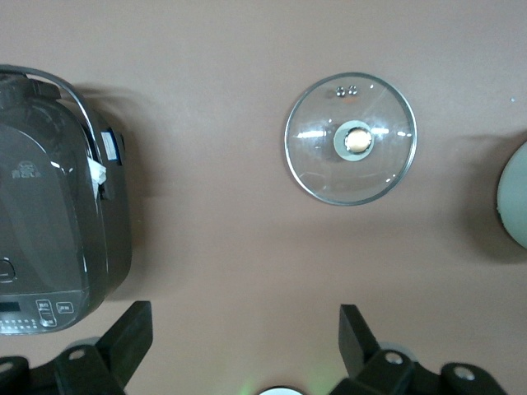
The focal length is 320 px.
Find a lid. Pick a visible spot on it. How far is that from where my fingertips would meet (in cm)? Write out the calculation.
Where the fingertips would meet: at (246, 321), depth ≈ 16.4 cm
Lid: at (352, 133), depth ≈ 53.2 cm
Ahead = object depth - fingertip depth = 53.2 - 16.4 = 36.8 cm
Right of the fingertips ≈ 15.4 cm
Down from the fingertips ≈ -17.5 cm
Straight-line distance = √(ahead² + right² + down²) = √(36.8² + 15.4² + (-17.5)²) = 43.6 cm
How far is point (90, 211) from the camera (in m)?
0.442
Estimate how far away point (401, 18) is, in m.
0.550
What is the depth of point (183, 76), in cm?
56.9
